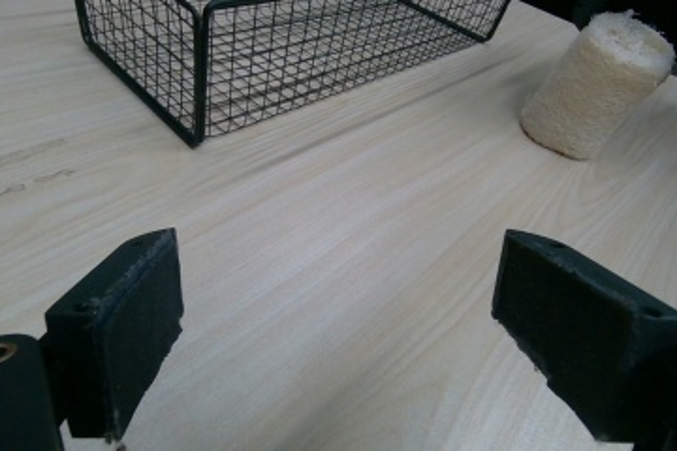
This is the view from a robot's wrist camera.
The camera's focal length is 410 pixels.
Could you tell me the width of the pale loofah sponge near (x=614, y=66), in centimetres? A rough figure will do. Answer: Side to side, the width of the pale loofah sponge near (x=614, y=66) is about 6 centimetres.
